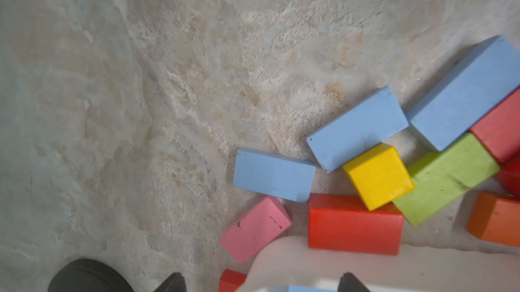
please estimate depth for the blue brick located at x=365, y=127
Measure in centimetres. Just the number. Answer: 13.5
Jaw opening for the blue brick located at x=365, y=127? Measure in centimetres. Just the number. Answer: 2.7
